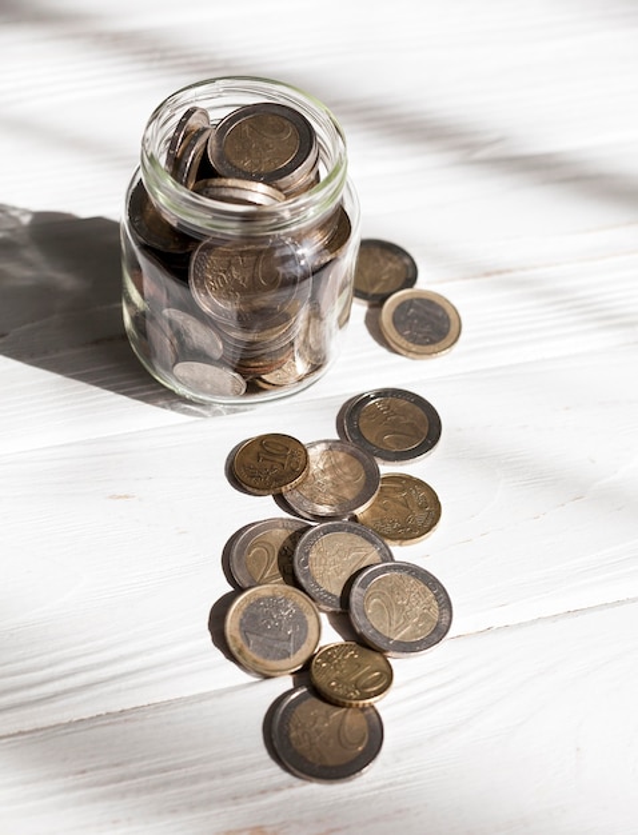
In the actual world, the glass jar at pixel <239, 240> is how far from the silver colored coin at pixel <325, 736>? I need it in centimeters. Just the number. -> 11.7
Could you estimate how far the glass jar at pixel <239, 240> is from the camera? I need it in centimeters. Just the number. -> 41.1
In this picture, how far from the camera is the coin leaning on jar at pixel <266, 146>? I need it in centimeters. Just the number. -> 41.7
How far do you reckon the coin leaning on jar at pixel <266, 146> is from the jar mouth at pixel <234, 212>? I need it in centimeters. Just the number. -> 2.3
How far away does the jar mouth at pixel <234, 212> sit from the point where this was shot? I need it in centimeters. Just the number. -> 40.4
How far is pixel <199, 460> located from pixel <393, 222>? I need it in centimeters. Just the number. -> 10.2
